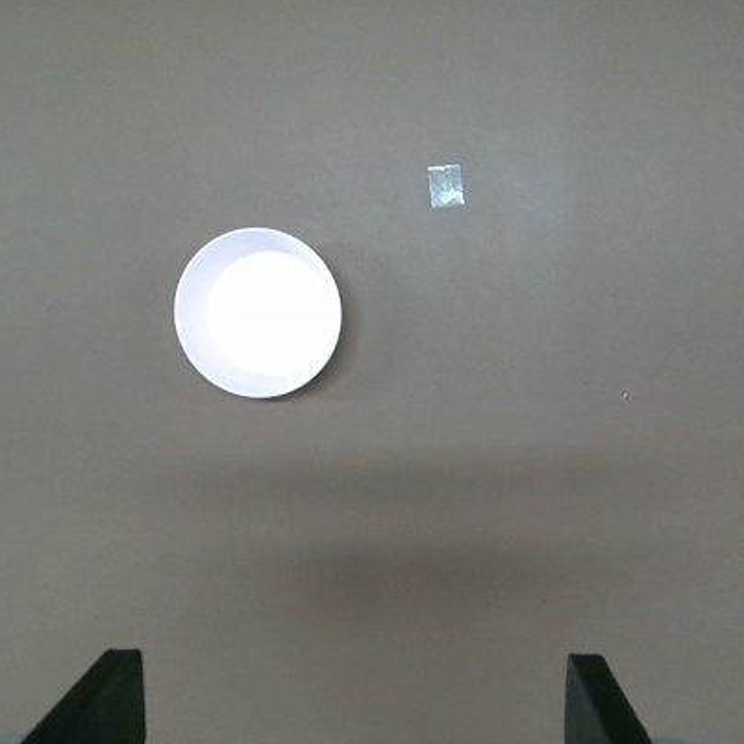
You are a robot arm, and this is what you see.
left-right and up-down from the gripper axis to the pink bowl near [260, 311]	Left: 10 cm / up: 9 cm.
